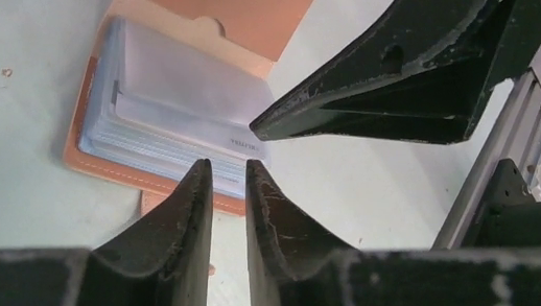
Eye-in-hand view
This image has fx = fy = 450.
Compute the depth of the spot at (278, 42) in camera coordinates.
26.4 centimetres.
Depth of the spot at (383, 132) from the viewer?
17.7 centimetres.
What's the as-the-crow-flies distance from the spot at (187, 202) to the spot at (148, 24)?
15.1 centimetres.
Tell me whether the spot at (148, 24) is closer to the camera than the spot at (445, 48). (yes/no)
No.
I'd like to know the distance between the spot at (445, 48) and the spot at (383, 132).
6.7 centimetres.
Report the depth value at the spot at (342, 121).
17.6 centimetres.
What's the straight distance from the spot at (278, 42) over to the spot at (342, 121)?
10.6 centimetres.
